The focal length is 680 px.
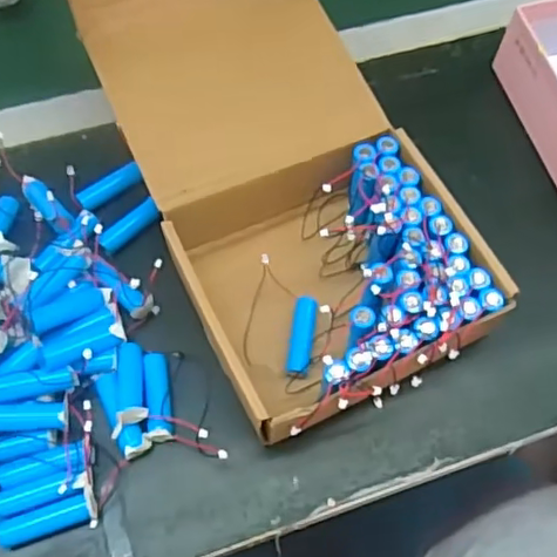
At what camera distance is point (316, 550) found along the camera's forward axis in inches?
39.43

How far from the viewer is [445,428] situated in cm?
40.0

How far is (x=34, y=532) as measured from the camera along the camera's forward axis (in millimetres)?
362

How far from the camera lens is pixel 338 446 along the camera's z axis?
0.397 meters

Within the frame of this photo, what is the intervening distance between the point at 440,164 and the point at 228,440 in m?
0.253

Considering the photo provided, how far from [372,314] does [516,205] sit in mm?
168

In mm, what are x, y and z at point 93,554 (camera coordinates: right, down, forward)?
(-100, 149, 368)

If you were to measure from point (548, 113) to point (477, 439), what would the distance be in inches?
9.05

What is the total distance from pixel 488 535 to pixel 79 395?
0.341 meters

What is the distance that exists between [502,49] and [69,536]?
0.444 metres

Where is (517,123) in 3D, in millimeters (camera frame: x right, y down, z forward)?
(180, -116, 509)

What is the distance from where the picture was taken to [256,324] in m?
0.424

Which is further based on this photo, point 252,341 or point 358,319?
point 252,341

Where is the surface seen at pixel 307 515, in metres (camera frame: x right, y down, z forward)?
(0.016, 0.131, 0.376)

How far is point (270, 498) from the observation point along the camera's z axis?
1.252 ft

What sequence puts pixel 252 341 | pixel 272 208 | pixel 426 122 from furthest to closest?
pixel 426 122
pixel 272 208
pixel 252 341

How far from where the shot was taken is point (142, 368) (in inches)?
15.91

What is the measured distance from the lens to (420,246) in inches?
15.61

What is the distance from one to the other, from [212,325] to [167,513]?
108mm

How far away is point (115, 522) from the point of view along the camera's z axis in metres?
0.375

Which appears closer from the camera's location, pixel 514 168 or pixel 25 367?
pixel 25 367

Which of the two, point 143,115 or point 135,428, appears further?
point 143,115

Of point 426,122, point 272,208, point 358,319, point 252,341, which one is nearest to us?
point 358,319
